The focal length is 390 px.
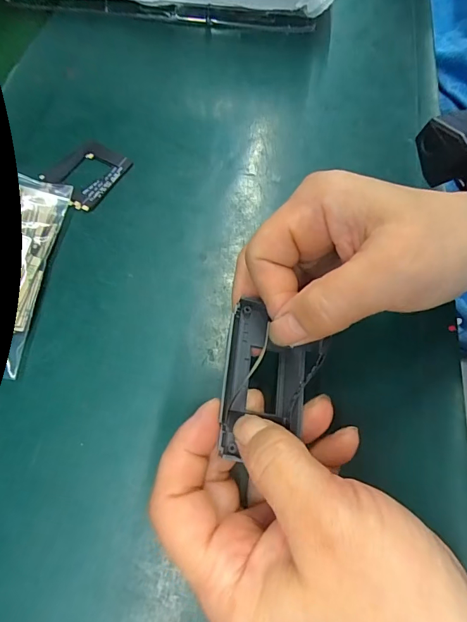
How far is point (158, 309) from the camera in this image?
0.243 metres

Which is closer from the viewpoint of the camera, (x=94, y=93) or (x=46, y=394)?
(x=46, y=394)

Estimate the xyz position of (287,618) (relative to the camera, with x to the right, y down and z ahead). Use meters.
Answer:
(0.016, 0.093, 0.118)

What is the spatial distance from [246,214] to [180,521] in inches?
8.00

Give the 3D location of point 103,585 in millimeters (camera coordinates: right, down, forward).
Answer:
(-61, 129, 182)

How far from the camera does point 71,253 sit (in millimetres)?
257

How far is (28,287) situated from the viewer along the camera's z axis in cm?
23.0

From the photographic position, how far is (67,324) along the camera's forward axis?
0.769ft

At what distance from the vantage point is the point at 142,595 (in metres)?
0.182

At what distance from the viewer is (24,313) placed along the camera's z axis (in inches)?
8.83

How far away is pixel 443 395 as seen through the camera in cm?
23.0

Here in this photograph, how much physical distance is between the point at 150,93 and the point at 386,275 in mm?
285

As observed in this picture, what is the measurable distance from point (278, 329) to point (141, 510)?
116 millimetres

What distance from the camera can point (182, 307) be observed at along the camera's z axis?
24.5 cm

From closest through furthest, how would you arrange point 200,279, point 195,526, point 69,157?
point 195,526 < point 200,279 < point 69,157

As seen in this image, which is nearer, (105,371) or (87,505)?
(87,505)

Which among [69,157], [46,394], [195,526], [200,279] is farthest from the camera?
[69,157]

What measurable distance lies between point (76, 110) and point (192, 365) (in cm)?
24.0

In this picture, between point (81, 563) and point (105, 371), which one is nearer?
point (81, 563)

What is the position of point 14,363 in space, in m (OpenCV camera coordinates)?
(-0.121, 0.029, 0.215)

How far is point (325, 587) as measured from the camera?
11.5 cm

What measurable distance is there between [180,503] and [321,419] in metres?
0.071

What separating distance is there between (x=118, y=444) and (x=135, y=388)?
31mm
